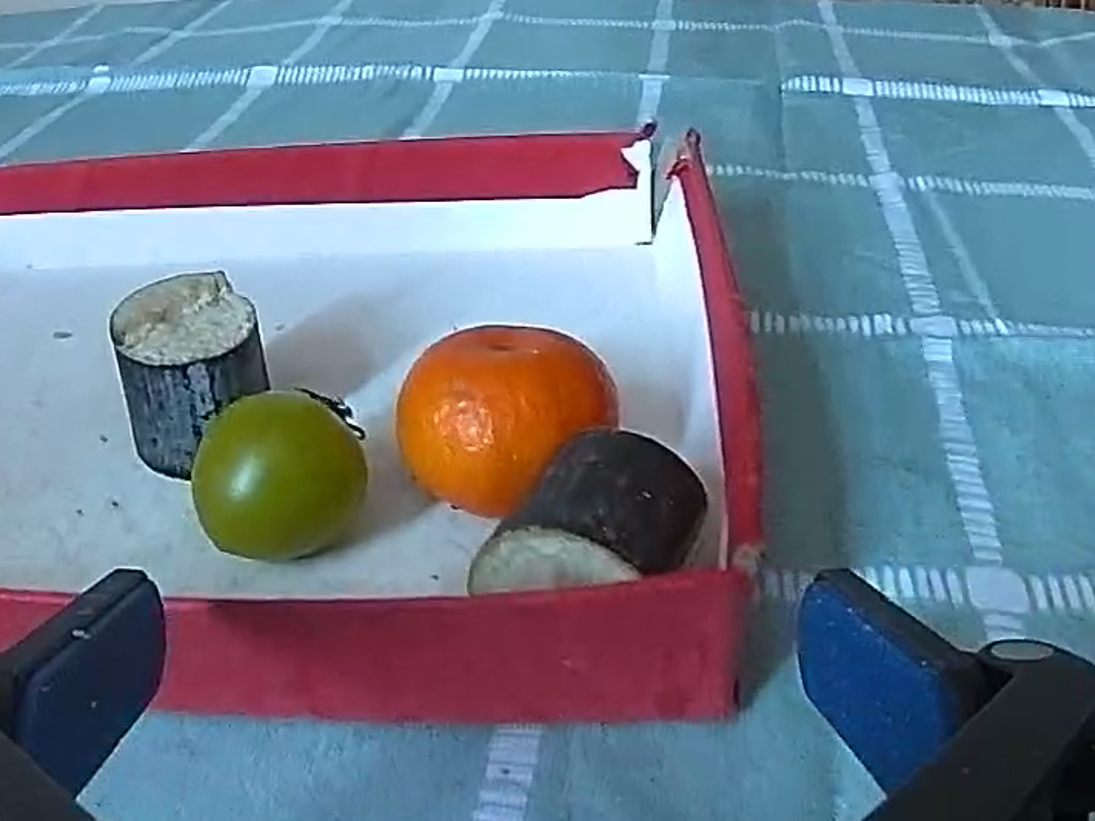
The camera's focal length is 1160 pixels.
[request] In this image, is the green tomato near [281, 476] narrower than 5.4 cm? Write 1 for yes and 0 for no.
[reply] 1
